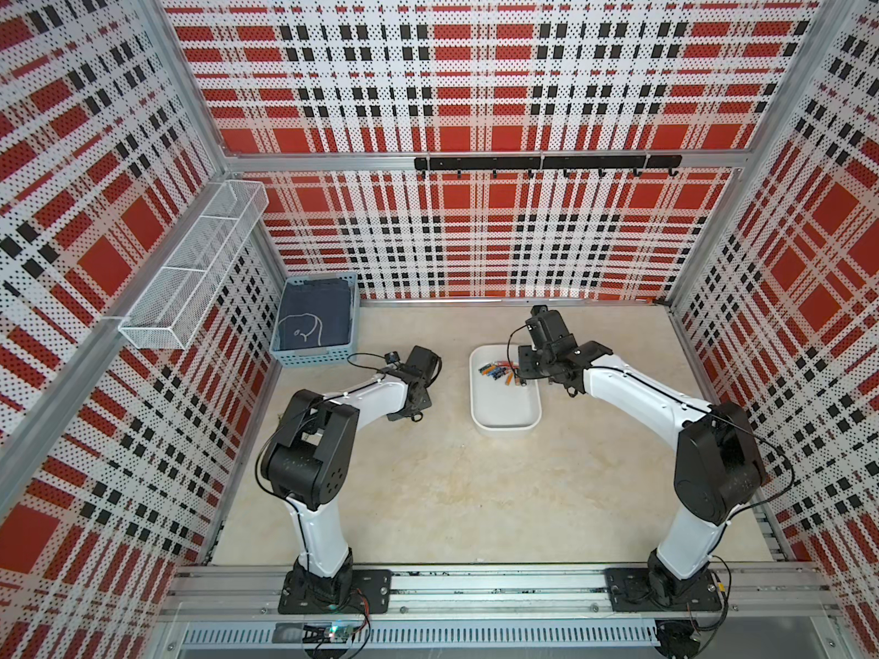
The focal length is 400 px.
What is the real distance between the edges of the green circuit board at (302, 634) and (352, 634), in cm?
11.3
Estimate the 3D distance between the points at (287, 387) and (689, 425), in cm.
94.1
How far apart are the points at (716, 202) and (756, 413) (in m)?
0.531
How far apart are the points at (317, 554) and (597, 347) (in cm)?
53.9
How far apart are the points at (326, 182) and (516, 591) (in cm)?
98.5
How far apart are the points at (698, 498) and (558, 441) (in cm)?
47.7
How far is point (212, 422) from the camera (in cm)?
88.8
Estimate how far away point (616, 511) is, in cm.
84.4
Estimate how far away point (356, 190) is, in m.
0.990
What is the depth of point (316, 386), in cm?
106.0
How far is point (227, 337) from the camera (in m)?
0.951
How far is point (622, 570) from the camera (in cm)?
76.8
